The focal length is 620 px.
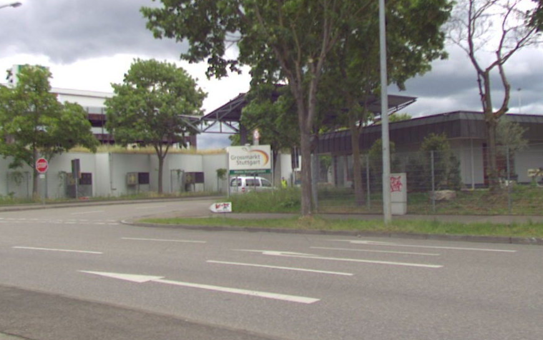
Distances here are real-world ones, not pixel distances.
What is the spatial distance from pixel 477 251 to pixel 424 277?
424 centimetres

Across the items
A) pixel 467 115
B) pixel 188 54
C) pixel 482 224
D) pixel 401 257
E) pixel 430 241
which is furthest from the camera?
pixel 467 115

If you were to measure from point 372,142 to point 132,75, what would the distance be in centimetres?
3320

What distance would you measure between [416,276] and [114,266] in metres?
5.18

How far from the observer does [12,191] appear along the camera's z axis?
170 ft

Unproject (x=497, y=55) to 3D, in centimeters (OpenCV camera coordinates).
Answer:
(889, -436, 2490)

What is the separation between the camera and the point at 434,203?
21.2 meters

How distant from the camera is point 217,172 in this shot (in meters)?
66.7

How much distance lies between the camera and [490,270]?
947cm

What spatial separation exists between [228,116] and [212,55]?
95.0 feet

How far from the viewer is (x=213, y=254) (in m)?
12.3

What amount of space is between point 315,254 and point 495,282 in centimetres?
449

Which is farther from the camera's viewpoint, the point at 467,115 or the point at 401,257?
the point at 467,115

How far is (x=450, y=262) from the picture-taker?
10369 mm

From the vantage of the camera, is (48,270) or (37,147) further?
(37,147)

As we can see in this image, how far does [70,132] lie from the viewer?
162ft

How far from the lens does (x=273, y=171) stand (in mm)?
29312

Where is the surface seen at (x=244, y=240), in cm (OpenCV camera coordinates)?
(-70, 180, 1619)

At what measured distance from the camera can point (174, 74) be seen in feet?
199

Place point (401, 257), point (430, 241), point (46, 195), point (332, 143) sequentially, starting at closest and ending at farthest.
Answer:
1. point (401, 257)
2. point (430, 241)
3. point (332, 143)
4. point (46, 195)

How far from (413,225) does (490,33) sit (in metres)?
8.04

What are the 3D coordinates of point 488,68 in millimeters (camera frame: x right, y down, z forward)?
(7752, -3535, 22638)
